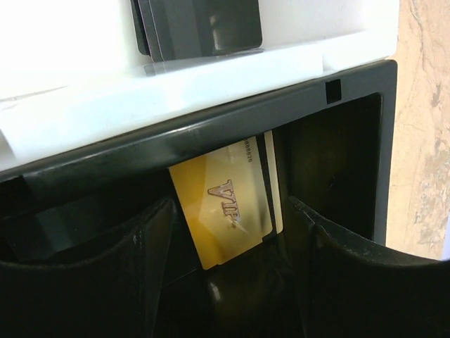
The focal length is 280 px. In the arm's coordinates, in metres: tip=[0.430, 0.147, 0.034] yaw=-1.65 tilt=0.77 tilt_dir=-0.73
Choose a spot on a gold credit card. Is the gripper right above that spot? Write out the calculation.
Gold credit card: pixel (221, 186)
Spot straight below the gripper: (217, 194)
Gap right in the picture: about 0.003 m
Gap up in the picture: about 0.004 m
Picture right, in the arm's axes = (cos(yaw), sin(yaw)) = (cos(-1.65), sin(-1.65)) = (-0.079, -0.997)
Picture up, in the arm's axes = (-sin(yaw), cos(yaw)) = (0.997, -0.079)
Move = gap right * picture right + gap up * picture up = 0.003 * (-0.079, -0.997) + 0.004 * (0.997, -0.079) = (0.004, -0.003) m
Target = tip + move = (0.430, 0.147) + (0.004, -0.003) = (0.434, 0.144) m
Distance to move = sqrt(0.004^2 + (-0.003)^2) = 0.005 m
Lined up (within 0.02 m)? 0.005 < 0.02, so yes
